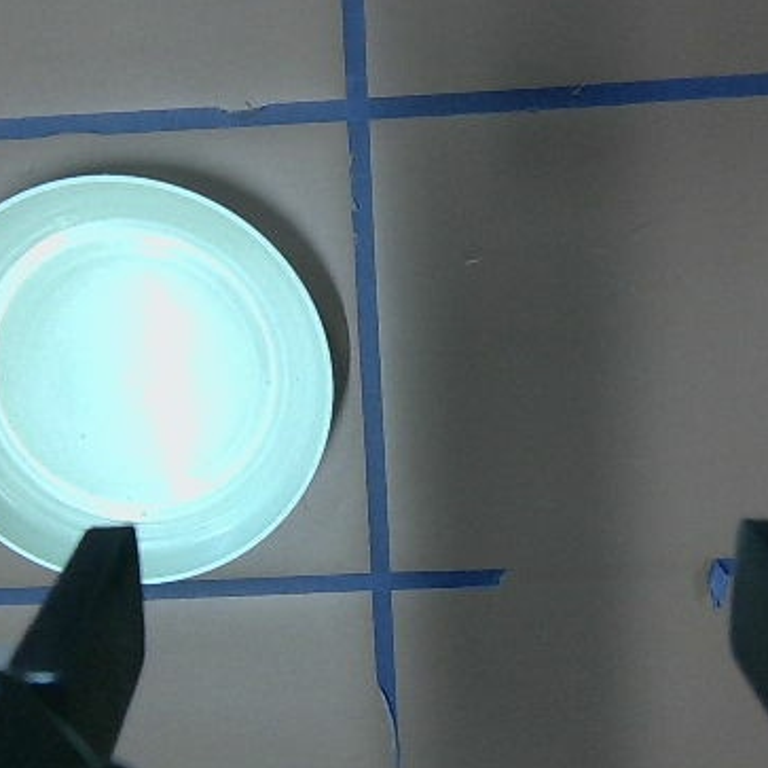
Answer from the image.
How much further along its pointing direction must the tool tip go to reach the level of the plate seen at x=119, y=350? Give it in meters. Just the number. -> 0.307
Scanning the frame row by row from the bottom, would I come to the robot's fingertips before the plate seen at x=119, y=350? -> yes
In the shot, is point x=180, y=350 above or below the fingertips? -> above
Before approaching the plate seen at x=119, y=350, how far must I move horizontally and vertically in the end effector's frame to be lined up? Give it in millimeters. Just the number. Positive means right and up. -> (-135, -45)
